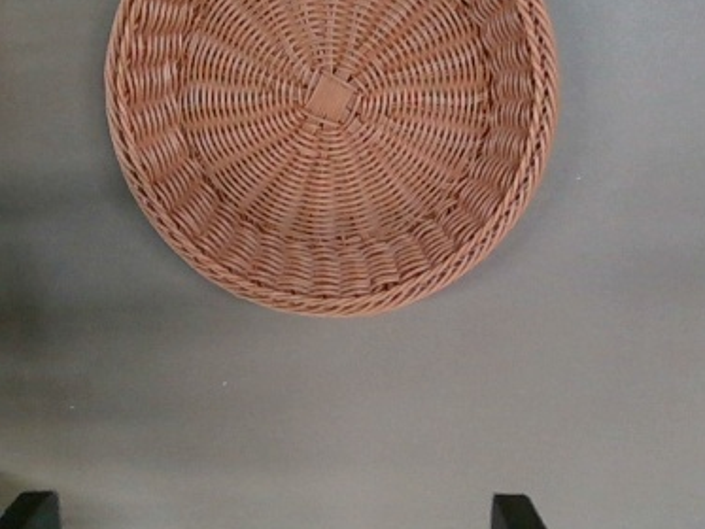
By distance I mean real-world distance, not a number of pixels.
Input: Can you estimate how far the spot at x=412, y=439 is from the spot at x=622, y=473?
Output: 17.6 centimetres
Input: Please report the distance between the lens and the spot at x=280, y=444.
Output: 61.7 centimetres
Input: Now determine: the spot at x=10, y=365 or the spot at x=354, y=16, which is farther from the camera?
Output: the spot at x=10, y=365
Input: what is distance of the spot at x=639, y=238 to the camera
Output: 54.8 centimetres
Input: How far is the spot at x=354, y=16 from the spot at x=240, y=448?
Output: 36.0 centimetres
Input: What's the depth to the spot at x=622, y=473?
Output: 60.9 centimetres
